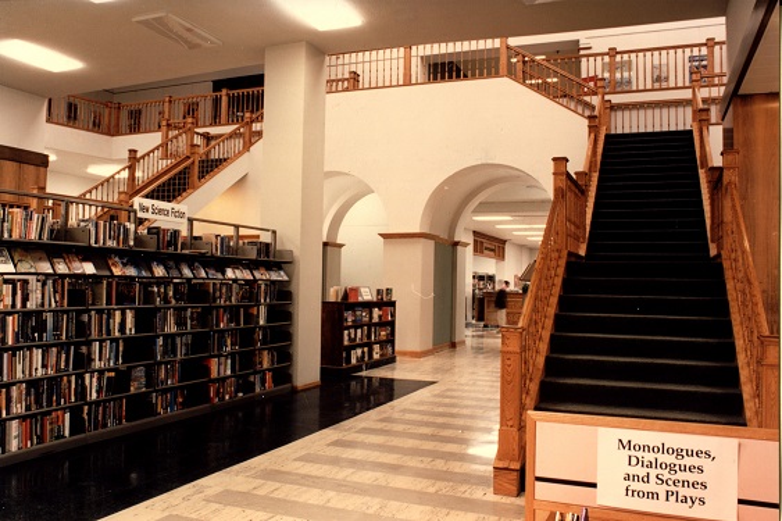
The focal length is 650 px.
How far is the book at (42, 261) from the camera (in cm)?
519.9
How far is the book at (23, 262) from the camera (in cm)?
507.8
